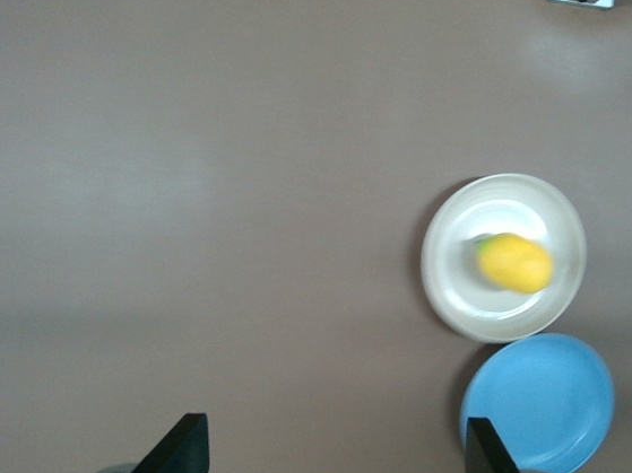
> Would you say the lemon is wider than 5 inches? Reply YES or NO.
NO.
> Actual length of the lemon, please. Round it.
Approximately 3 inches.
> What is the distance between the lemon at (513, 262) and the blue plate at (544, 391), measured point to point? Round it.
Approximately 8 inches.
